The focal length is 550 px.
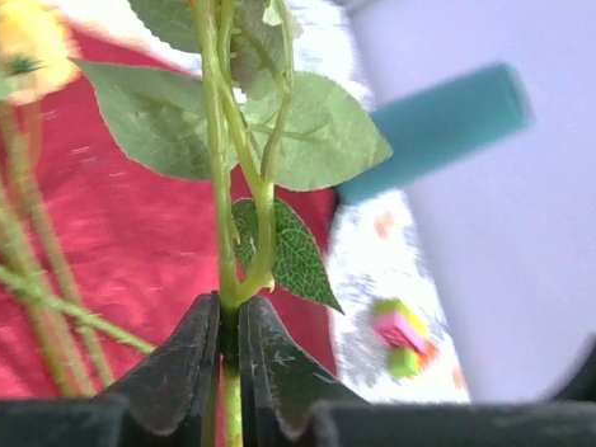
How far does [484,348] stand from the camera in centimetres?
79.2

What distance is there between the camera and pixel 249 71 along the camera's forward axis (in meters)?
0.121

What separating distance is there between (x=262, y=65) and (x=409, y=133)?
479 mm

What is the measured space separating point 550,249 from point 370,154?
68.6cm

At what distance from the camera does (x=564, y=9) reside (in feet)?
2.413

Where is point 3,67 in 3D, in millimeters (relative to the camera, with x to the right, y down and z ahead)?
(-170, -90, 300)

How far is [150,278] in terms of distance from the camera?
0.379 metres

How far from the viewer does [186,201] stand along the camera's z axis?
0.421 m

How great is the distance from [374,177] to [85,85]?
33.1cm

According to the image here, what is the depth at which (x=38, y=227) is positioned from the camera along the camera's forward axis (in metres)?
0.319

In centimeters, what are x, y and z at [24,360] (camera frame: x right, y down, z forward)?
(-15.3, 7.7, 29.0)

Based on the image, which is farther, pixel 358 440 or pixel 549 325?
pixel 549 325

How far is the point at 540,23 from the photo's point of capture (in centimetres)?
75.1

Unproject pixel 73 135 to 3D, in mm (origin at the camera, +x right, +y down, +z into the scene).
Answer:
(-157, -61, 367)

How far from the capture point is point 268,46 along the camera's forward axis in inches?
4.69

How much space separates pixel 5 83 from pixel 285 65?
0.720ft

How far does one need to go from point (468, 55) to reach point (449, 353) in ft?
1.374

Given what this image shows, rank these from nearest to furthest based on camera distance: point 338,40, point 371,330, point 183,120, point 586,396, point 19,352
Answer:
point 183,120 → point 19,352 → point 586,396 → point 371,330 → point 338,40

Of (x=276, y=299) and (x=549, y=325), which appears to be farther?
(x=549, y=325)

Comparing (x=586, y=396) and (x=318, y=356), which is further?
(x=318, y=356)

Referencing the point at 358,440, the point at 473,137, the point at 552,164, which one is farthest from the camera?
the point at 552,164

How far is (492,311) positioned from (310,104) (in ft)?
2.373

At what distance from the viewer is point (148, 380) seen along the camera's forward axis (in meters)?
0.082
